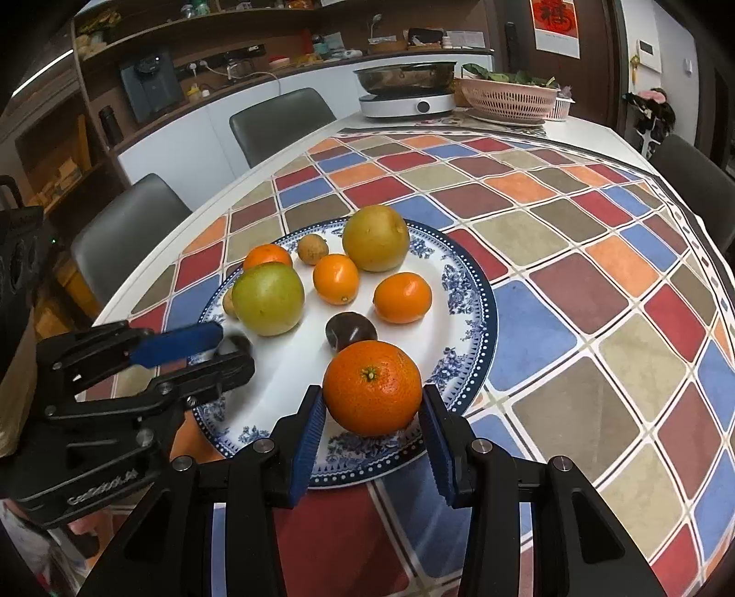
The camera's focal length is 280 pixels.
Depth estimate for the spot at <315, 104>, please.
0.737m.
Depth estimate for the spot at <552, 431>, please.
0.117m.
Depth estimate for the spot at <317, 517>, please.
0.113m.
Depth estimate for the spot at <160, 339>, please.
0.125m.
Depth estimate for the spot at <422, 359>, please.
0.155m.
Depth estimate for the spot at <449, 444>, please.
0.078m.
